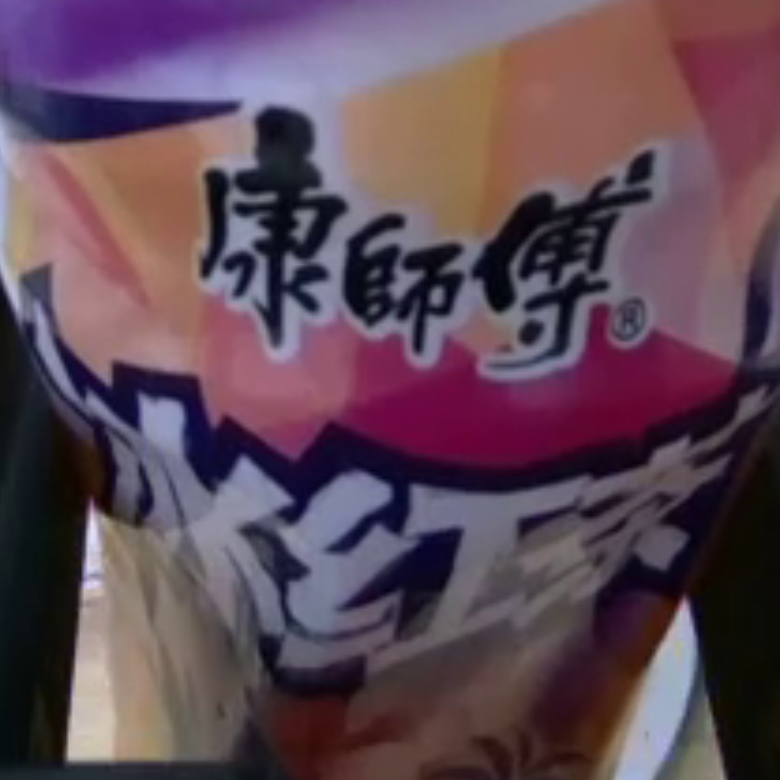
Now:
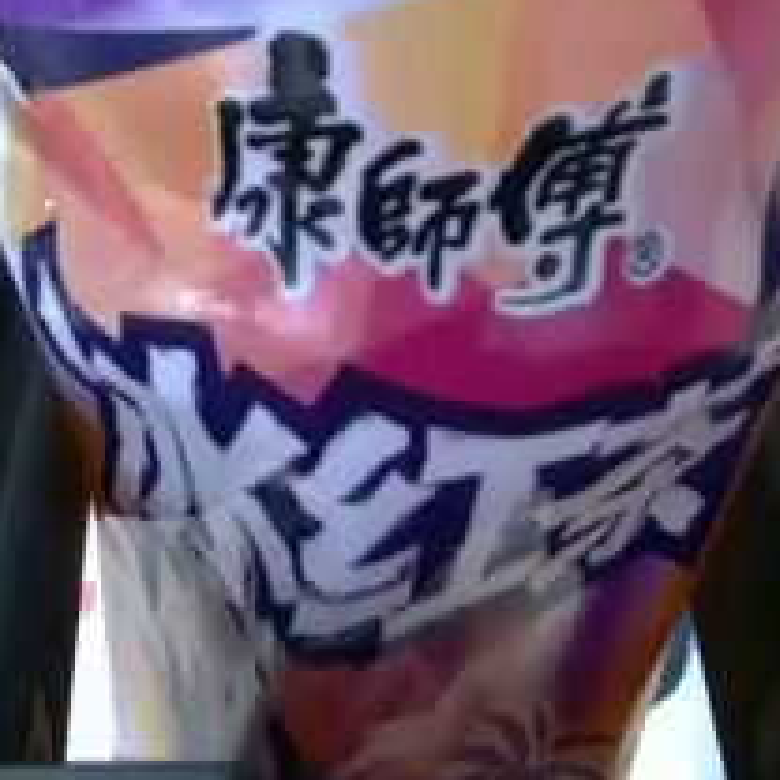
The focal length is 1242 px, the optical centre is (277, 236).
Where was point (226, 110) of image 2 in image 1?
moved
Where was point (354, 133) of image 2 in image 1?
moved
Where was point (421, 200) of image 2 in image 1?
moved
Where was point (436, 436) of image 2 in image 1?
moved
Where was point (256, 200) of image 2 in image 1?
moved
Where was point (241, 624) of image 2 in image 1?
on the gripper
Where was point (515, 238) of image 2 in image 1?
moved
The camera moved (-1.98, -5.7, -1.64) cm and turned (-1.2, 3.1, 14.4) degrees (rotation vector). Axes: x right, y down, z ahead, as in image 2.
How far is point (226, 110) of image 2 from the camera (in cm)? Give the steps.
Same point in image 1: it moved, so can't triangulate
Estimated depth ≈ 6.5 cm
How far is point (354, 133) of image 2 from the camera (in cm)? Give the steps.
Same point in image 1: it moved, so can't triangulate
Estimated depth ≈ 6.4 cm
